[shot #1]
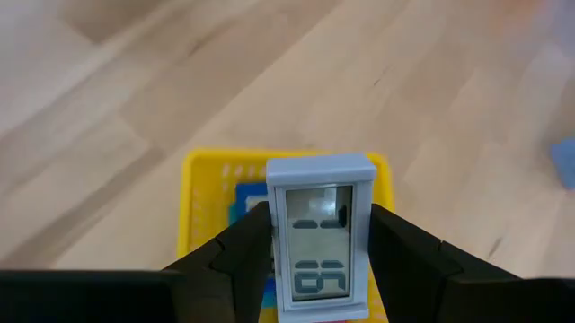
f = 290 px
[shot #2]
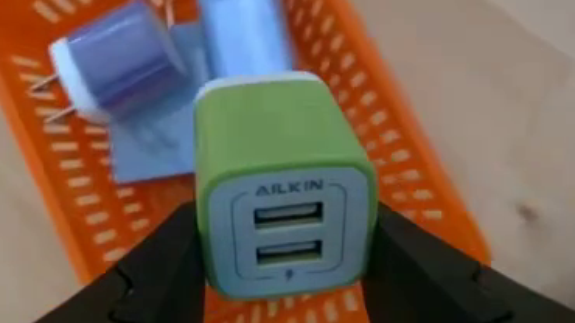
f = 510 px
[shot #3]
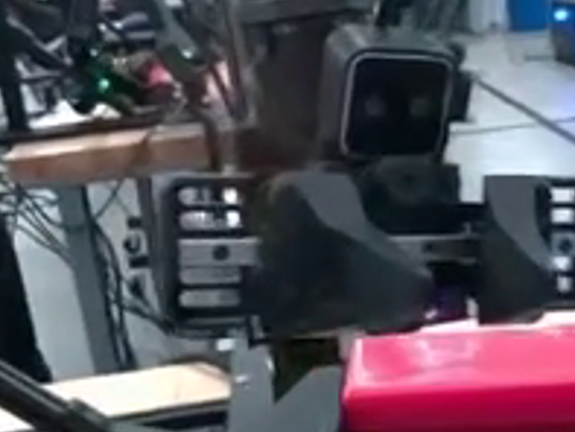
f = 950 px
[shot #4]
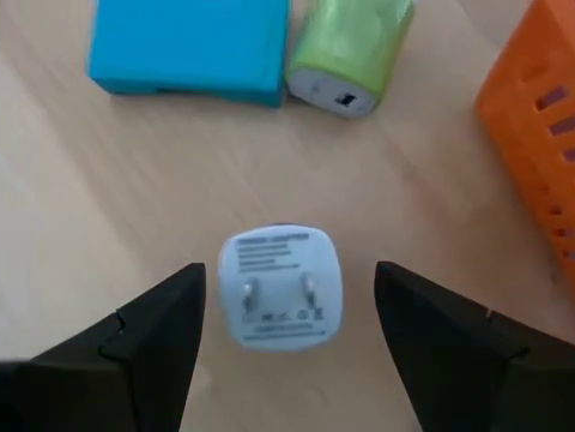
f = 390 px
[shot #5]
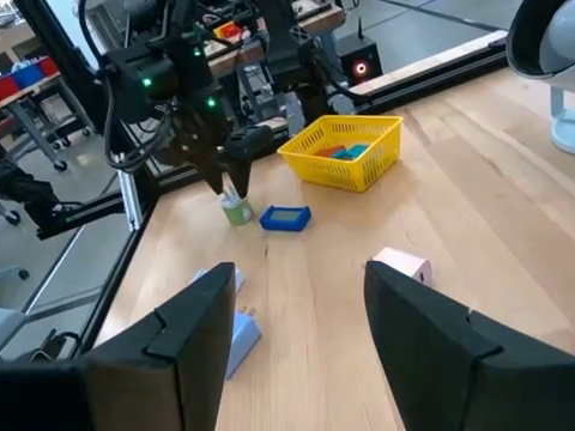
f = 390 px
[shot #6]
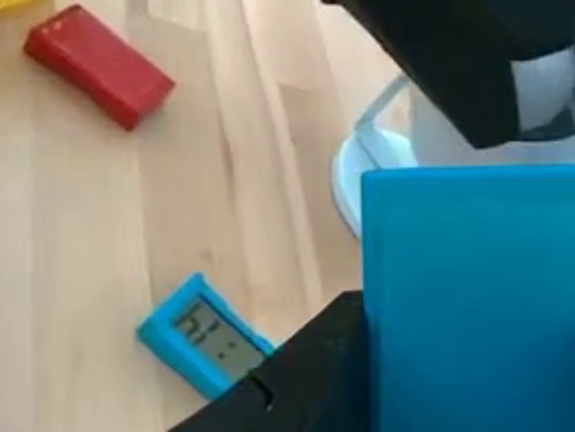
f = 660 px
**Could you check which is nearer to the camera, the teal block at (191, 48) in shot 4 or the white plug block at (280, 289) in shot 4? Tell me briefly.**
The closer one is the white plug block.

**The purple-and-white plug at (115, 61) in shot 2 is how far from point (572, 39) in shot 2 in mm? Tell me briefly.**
Close to 170 mm.

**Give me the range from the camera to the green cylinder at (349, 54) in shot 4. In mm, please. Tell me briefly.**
It's roughly 105 mm from the lens.

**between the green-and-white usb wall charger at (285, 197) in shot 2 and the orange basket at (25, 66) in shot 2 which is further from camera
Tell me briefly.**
The orange basket, I'd say.

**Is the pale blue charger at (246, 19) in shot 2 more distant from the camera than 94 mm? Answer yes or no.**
yes

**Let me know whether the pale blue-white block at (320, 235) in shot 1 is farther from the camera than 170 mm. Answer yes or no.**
no

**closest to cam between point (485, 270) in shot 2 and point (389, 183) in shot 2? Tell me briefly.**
Point (485, 270) in shot 2 is the nearer one.

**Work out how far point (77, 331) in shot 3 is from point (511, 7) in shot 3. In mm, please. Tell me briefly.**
They're about 4263 mm apart.

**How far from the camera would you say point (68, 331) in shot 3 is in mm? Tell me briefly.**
About 2186 mm from the camera.

